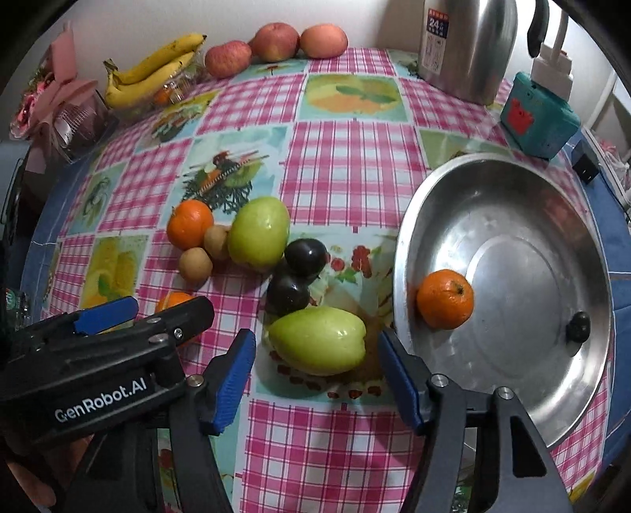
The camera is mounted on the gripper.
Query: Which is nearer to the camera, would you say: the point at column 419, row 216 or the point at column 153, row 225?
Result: The point at column 419, row 216.
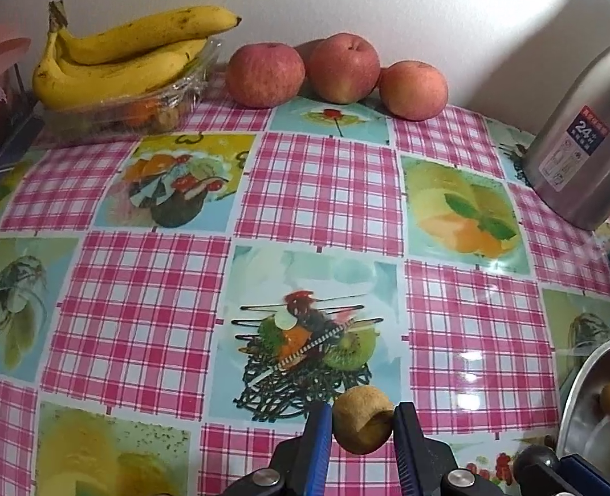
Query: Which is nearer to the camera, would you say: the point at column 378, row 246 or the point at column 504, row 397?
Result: The point at column 504, row 397.
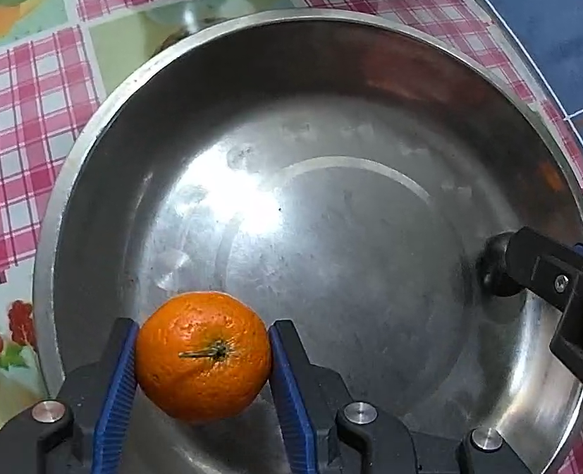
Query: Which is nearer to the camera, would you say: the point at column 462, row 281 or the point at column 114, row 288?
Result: The point at column 114, row 288.
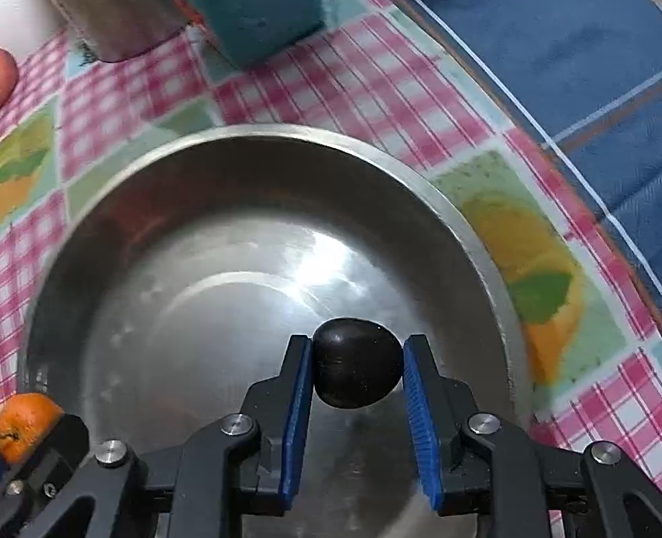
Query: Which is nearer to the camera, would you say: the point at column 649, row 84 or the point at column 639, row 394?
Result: The point at column 639, row 394.
